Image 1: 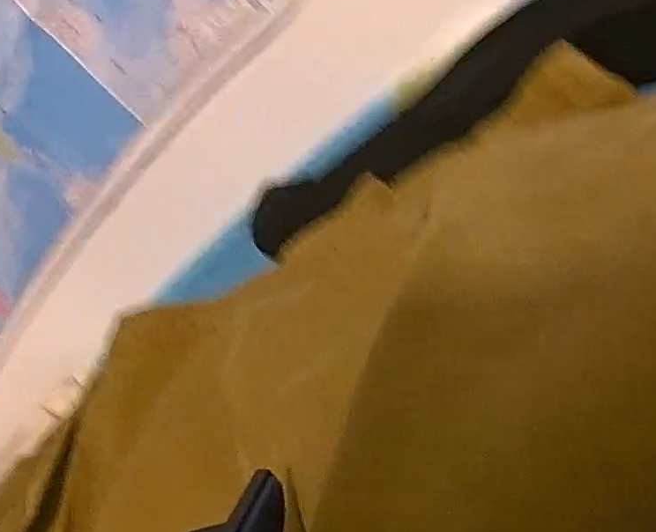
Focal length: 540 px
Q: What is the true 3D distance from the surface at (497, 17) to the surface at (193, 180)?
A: 11.4 inches.
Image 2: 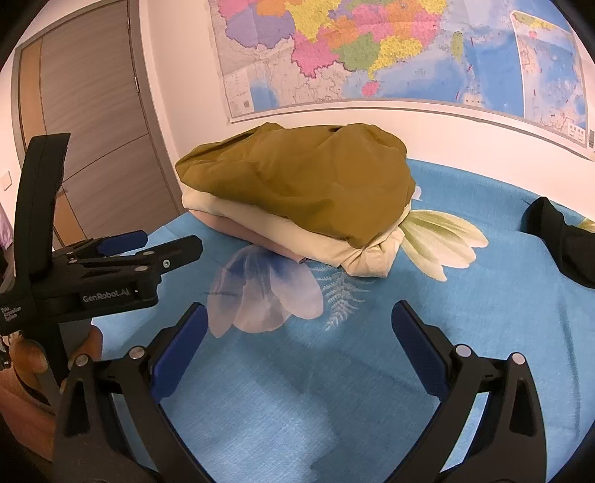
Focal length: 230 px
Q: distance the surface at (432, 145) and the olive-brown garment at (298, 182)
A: 10.9 inches.
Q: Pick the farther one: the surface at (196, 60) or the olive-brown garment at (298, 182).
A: The surface at (196, 60).
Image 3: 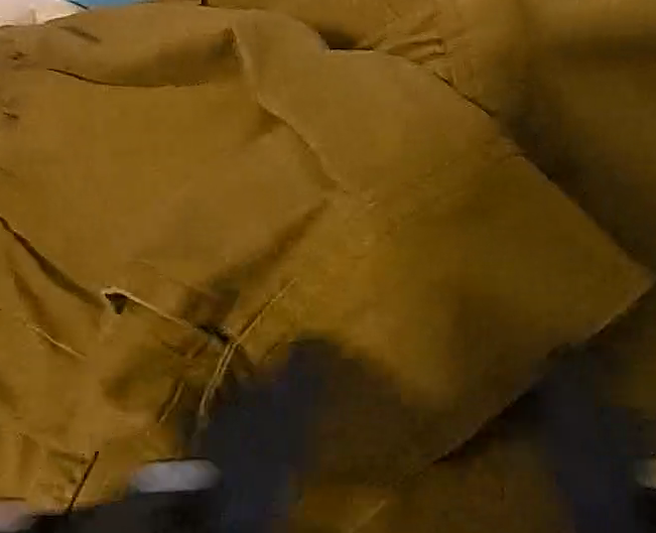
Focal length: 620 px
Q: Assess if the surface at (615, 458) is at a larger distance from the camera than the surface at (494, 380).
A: Nope.
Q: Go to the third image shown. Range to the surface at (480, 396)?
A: 4.5 inches.
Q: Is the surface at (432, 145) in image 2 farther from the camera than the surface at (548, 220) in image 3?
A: Yep.
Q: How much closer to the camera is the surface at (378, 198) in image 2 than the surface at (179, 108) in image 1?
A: 9.2 inches.
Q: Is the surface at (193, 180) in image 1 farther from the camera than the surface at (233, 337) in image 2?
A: Yep.
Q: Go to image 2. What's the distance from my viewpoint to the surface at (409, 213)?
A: 11.9 inches.
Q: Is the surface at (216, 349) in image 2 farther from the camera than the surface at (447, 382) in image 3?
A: Yep.
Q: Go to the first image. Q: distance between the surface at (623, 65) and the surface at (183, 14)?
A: 12.8 inches.
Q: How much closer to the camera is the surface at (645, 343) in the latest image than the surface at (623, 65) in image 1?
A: 5.3 inches.
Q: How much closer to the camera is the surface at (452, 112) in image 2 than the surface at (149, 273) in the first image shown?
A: 10.3 inches.
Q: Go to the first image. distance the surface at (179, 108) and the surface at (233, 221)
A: 4.6 inches.
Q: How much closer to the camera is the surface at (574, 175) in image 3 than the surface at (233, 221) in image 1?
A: 14.3 inches.
